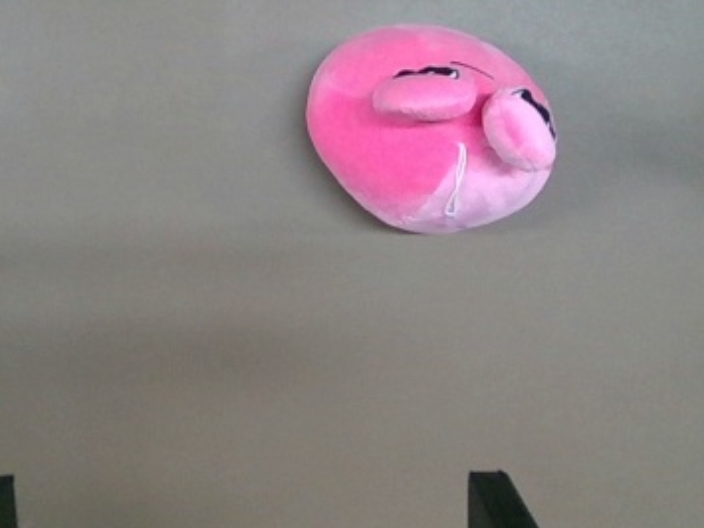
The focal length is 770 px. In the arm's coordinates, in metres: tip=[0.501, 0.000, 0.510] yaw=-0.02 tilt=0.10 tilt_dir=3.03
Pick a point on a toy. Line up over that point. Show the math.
Toy: at (433, 128)
Spot straight below the gripper: (335, 211)
Offset right in the picture ≈ 0.071 m
Offset up in the picture ≈ 0.072 m
Picture right, in the arm's axes = (cos(yaw), sin(yaw)) = (cos(-0.02), sin(-0.02)) = (1.000, -0.020)
Picture up, in the arm's axes = (-sin(yaw), cos(yaw)) = (0.020, 1.000)
Move = offset right × picture right + offset up × picture up = 0.071 × (1.000, -0.020) + 0.072 × (0.020, 1.000) = (0.072, 0.071) m
New position = tip + move = (0.501, 0.000) + (0.072, 0.071) = (0.573, 0.071) m
Distance to move = √(0.072² + 0.071²) = 0.101 m
Lined up already (within 0.02 m)? 0.101 ≥ 0.02, so no
